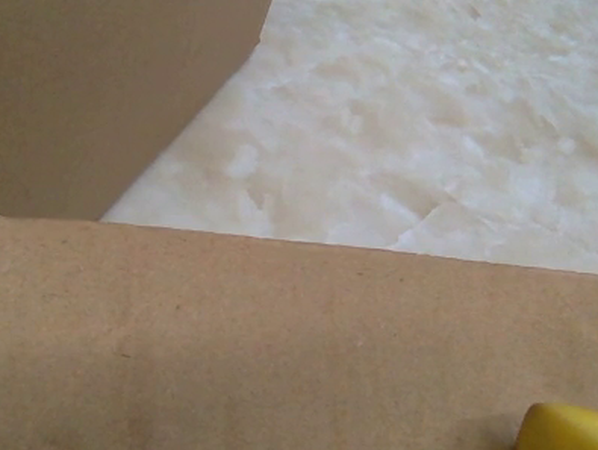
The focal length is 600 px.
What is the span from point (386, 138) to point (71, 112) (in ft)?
0.745

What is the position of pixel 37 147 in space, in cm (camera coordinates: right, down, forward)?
(-8.0, -2.4, 17.3)

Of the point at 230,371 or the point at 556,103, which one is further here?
the point at 556,103

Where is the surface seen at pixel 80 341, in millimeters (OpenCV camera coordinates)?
(-30, 16, 80)

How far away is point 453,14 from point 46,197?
0.371 metres

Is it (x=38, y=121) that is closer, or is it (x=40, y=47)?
(x=40, y=47)

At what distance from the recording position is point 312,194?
1.066 ft

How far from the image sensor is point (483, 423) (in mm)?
98

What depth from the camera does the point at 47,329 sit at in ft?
0.258

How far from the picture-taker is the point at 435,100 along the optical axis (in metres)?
0.405

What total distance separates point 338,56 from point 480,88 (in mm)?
107

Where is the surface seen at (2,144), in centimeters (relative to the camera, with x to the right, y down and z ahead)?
(-8.1, -2.2, 15.3)

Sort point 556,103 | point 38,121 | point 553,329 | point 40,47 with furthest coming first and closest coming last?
point 556,103
point 38,121
point 40,47
point 553,329

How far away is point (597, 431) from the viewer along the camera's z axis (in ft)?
0.284

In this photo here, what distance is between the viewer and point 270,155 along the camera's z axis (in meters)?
0.329

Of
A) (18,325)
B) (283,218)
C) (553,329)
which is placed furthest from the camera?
(283,218)

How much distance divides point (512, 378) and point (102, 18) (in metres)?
0.137

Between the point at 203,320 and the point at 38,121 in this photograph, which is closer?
the point at 203,320

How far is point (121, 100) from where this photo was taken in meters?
0.210

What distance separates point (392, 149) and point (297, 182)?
0.073 m

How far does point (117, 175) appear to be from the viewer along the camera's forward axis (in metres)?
0.254

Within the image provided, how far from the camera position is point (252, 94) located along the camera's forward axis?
34.8 cm

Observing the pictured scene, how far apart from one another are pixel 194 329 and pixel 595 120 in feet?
1.458
